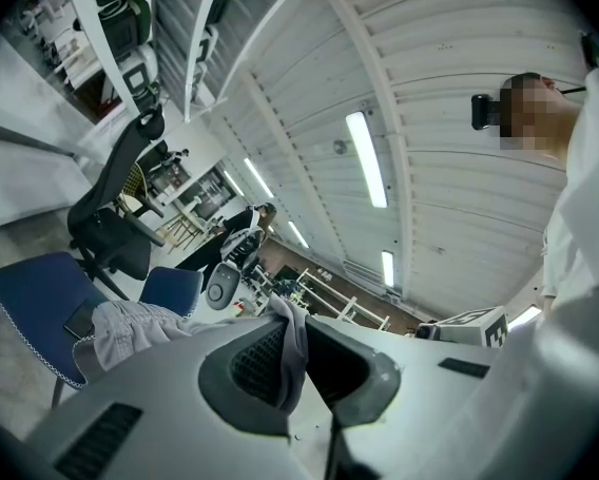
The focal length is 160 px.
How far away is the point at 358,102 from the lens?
4.646ft

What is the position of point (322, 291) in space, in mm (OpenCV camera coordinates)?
(673, 1528, 4565)

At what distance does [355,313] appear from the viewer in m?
3.945

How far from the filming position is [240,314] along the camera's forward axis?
2465mm

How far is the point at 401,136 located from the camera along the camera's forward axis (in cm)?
133.2

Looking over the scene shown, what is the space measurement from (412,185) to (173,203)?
585.0 cm

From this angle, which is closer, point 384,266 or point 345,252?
point 384,266

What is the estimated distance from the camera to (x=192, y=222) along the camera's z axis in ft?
7.106

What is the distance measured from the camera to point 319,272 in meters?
4.857

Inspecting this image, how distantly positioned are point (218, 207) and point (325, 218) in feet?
10.897

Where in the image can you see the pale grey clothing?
(139, 328)

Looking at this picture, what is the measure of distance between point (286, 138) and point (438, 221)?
2.783 metres

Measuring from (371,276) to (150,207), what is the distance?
14.973 feet

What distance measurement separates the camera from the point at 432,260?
89.90 inches

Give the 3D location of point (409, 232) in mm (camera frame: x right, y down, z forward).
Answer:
(1706, -109, 2203)

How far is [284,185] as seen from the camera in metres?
4.025

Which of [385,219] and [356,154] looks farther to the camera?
[385,219]

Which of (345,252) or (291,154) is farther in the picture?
(345,252)
